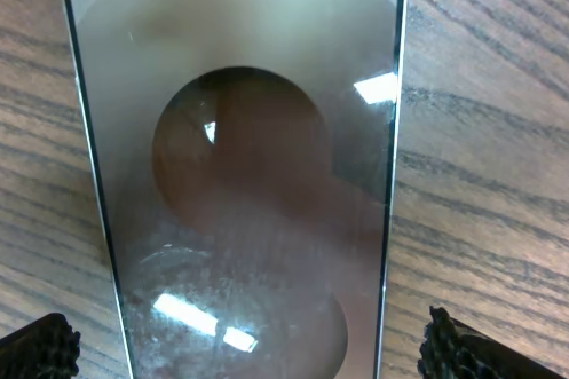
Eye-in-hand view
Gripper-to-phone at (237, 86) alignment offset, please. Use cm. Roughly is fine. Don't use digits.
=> zero centimetres left / six centimetres up
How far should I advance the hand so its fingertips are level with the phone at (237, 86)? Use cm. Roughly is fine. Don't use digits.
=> two centimetres
